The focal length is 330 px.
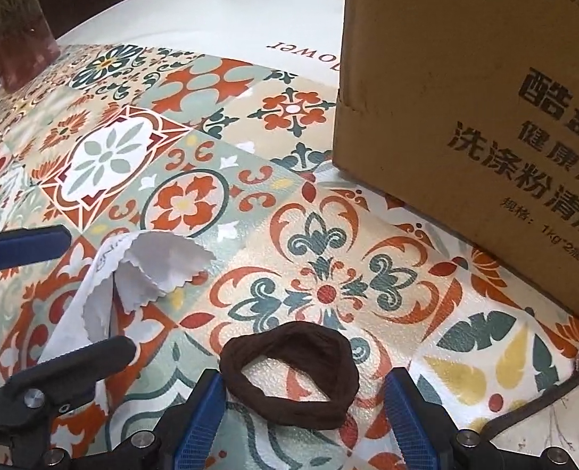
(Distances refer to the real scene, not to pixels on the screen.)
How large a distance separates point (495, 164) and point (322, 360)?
10.1 cm

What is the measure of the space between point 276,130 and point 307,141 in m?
0.022

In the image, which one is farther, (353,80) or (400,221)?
(400,221)

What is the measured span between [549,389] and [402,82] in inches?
5.89

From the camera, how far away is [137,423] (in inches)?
4.40

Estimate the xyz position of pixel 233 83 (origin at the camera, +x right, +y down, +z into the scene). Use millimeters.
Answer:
(-44, -122, 240)

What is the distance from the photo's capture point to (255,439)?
0.108m

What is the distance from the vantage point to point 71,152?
0.708 ft

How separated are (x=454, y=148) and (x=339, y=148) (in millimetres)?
58

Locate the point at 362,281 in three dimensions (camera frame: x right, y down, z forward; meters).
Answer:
(0.032, 0.020, 0.142)

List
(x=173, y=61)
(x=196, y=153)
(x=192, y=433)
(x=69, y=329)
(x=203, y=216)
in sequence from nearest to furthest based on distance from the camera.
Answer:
(x=192, y=433) < (x=69, y=329) < (x=203, y=216) < (x=196, y=153) < (x=173, y=61)

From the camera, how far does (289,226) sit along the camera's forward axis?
159 millimetres

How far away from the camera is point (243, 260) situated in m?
0.151

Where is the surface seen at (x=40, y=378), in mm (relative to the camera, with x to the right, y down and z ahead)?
(-80, 41, 74)

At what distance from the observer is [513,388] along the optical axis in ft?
0.356

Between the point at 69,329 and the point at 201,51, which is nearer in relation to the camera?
the point at 69,329

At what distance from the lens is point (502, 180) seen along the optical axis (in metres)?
0.108

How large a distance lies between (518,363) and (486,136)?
10.1 centimetres

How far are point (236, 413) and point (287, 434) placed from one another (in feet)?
0.073

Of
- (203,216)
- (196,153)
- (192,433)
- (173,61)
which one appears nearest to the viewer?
(192,433)

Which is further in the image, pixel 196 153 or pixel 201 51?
pixel 201 51

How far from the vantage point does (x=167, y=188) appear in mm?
180

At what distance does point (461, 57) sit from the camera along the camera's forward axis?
0.086 metres
